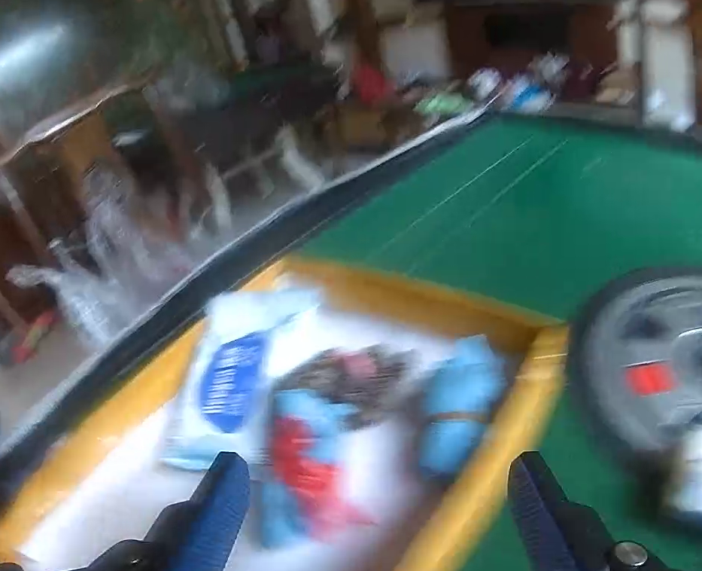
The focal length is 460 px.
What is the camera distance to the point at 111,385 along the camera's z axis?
1.148ft

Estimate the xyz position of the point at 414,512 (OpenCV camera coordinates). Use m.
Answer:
(0.030, 0.108, 0.201)

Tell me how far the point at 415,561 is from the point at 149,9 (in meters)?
3.49

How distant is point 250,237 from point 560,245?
305 mm

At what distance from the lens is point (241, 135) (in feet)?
5.76

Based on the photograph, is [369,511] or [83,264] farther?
[83,264]

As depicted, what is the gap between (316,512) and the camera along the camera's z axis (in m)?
0.20

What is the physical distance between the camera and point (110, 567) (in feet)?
0.20

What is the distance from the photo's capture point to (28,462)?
29.6 centimetres

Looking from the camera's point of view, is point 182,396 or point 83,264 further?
point 83,264

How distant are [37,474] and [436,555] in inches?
9.74

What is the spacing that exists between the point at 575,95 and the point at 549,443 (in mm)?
2322

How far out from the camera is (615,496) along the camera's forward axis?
0.18 m

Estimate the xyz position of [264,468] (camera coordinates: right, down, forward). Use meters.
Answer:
(-0.047, 0.096, 0.229)

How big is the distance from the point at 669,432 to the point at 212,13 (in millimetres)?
3661

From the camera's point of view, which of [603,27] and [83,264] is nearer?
[83,264]

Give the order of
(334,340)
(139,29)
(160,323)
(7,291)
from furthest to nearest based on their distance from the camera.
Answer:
(139,29) → (7,291) → (160,323) → (334,340)

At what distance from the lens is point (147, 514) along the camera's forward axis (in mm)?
232

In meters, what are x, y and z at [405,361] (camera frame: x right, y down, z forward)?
(0.030, 0.041, 0.246)

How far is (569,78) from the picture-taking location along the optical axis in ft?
6.67

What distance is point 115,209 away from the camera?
2.277ft

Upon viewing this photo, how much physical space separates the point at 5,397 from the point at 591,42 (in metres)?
3.45

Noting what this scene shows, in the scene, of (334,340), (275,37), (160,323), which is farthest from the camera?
(275,37)
